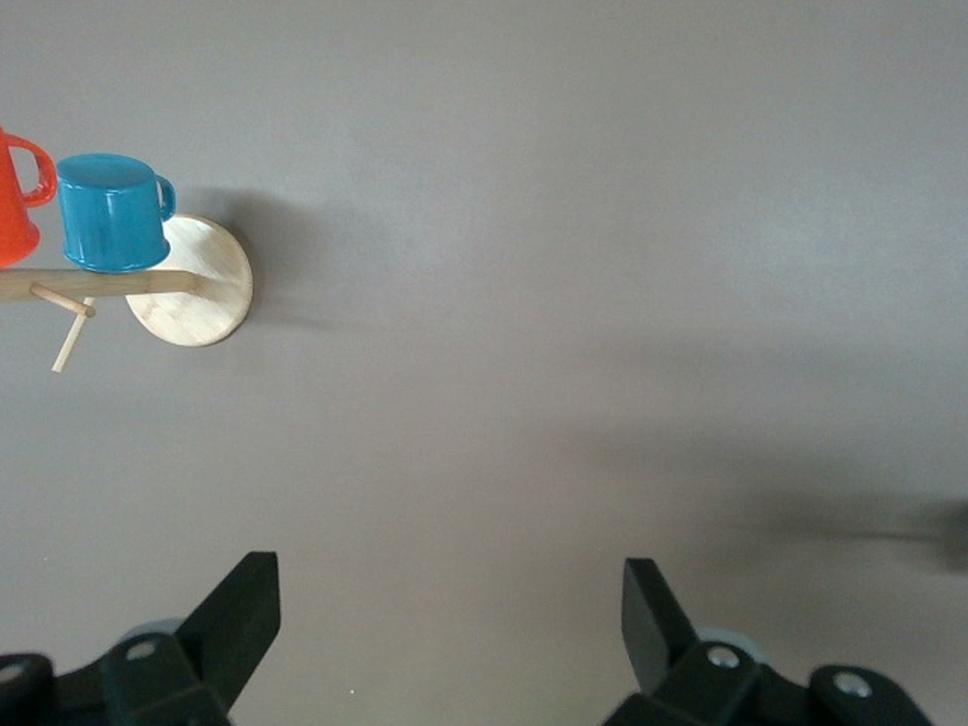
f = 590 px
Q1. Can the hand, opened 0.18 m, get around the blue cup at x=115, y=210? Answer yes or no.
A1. Yes

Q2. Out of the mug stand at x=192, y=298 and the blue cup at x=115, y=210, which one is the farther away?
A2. mug stand

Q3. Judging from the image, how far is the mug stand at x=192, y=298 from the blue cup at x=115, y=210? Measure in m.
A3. 0.158

